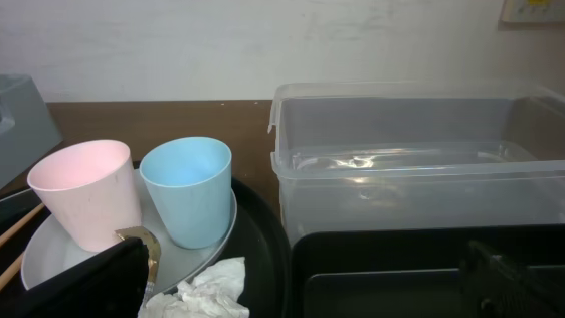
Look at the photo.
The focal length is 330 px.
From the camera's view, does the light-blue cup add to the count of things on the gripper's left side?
Yes.

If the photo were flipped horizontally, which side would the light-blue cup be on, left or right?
Right.

